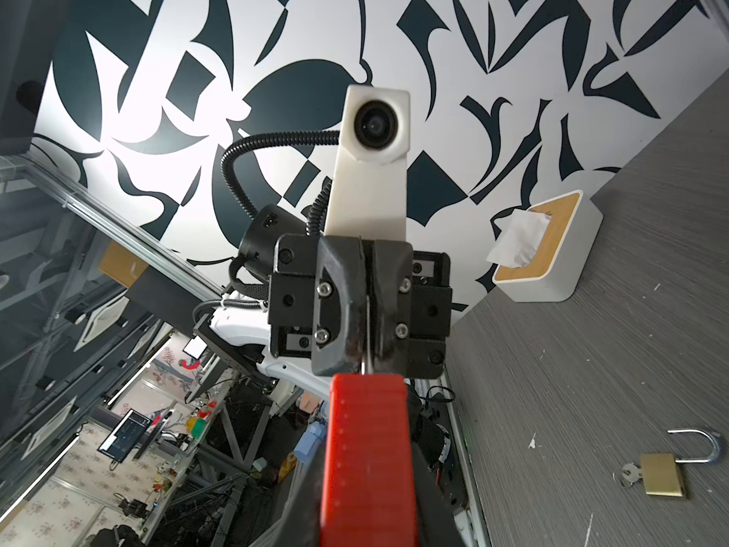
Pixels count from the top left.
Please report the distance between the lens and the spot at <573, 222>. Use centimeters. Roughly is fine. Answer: Somewhere near 51 cm.
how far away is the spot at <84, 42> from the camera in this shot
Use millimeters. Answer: About 586 mm from the camera.
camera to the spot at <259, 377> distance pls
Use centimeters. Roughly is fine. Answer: I'd estimate 49 cm.
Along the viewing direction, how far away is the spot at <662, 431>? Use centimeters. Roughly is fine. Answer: About 31 cm from the camera.
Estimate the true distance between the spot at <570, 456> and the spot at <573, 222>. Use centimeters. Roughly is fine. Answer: It's about 33 cm.
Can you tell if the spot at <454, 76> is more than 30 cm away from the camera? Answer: yes
